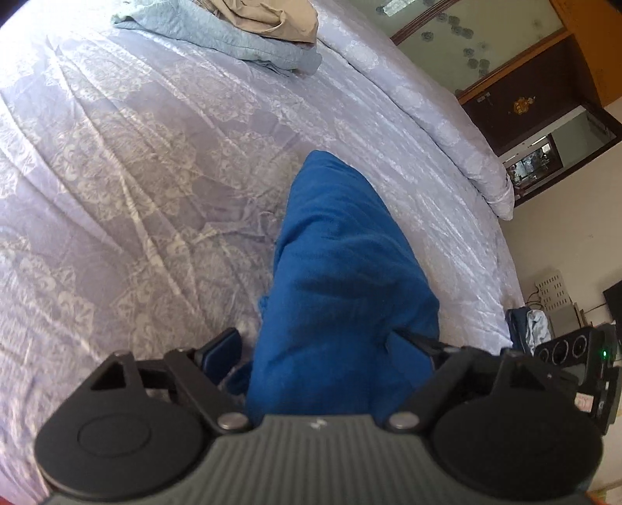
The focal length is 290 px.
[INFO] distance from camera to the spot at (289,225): 16.1 cm.
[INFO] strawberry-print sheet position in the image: Strawberry-print sheet not visible.
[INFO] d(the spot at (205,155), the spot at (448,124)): 85.5 cm.
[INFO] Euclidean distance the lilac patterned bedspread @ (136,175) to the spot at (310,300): 12.6 cm.
